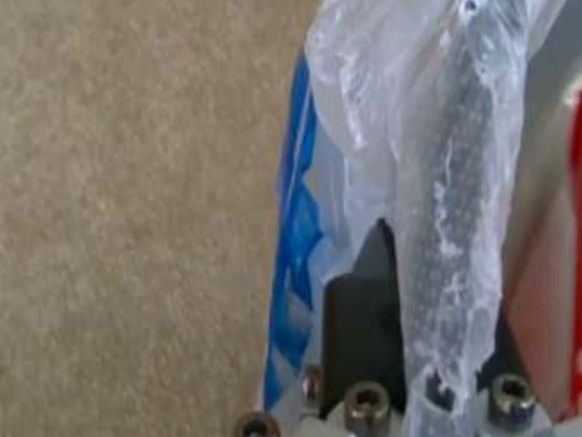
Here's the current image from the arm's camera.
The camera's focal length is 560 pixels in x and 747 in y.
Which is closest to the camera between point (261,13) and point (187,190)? Point (187,190).
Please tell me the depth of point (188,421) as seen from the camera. 371 mm.
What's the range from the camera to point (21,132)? 438 mm.
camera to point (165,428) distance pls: 368 mm.
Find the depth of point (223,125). 466 mm.
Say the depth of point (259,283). 416 mm.
